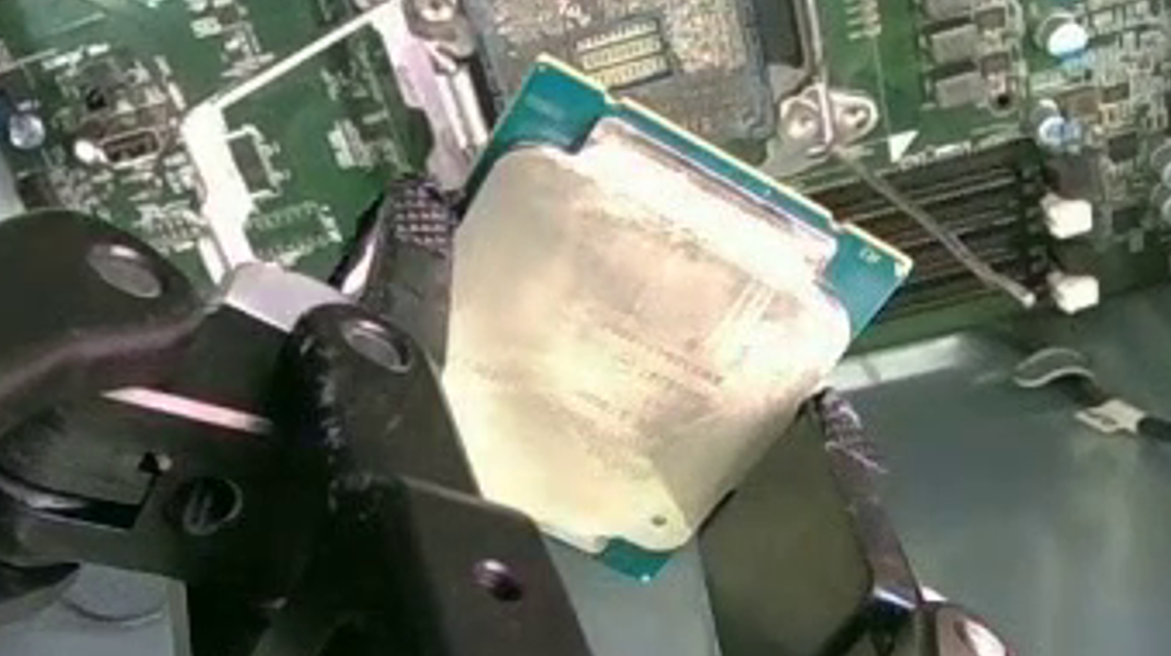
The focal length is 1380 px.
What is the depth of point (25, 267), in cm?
9.8
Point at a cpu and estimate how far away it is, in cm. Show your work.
Position in the image: (633, 340)
Endpoints: (455, 237), (784, 426)
Apparent size = √((784 - 455)² + (426 - 237)²) = 379 px
Real size ≈ 4.2 cm
Distance from the camera = focal length · real size / apparent size = 1380 · 4.2 / 379 = 15.3 cm
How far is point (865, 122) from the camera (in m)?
0.305
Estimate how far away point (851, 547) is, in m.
0.131
